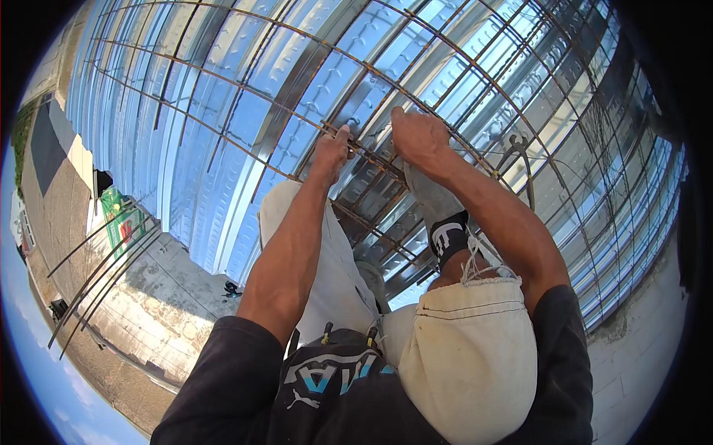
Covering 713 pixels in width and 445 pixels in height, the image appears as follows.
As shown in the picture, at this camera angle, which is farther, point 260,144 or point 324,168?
point 260,144

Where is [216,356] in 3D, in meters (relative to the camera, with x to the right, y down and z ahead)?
(-0.130, 0.123, 0.175)

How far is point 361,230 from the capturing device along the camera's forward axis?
0.601 m

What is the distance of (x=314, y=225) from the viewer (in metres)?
0.343

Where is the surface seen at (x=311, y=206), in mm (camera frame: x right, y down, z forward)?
(-56, -42, 351)

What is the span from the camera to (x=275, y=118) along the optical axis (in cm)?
46.1

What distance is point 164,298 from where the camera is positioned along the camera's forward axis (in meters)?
4.135

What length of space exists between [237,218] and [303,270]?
1.519ft

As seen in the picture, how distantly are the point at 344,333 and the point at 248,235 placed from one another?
1.729ft

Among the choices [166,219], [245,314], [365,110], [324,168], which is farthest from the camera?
[166,219]

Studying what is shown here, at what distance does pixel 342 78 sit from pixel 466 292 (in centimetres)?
48.0

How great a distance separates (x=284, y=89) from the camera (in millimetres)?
415

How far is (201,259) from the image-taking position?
771 millimetres

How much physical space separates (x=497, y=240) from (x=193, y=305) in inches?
232.78

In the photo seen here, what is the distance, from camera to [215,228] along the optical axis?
0.662 metres

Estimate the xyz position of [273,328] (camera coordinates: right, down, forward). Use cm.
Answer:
(-8.1, 10.6, 22.9)

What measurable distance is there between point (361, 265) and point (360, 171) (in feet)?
0.900

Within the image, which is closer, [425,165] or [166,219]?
[425,165]

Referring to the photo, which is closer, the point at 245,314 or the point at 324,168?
the point at 245,314

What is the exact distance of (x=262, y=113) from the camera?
438 millimetres

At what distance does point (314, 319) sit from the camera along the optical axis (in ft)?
1.312

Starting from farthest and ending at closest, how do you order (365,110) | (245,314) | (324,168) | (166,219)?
(166,219) > (365,110) > (324,168) > (245,314)

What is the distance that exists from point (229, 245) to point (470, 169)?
75.9 cm
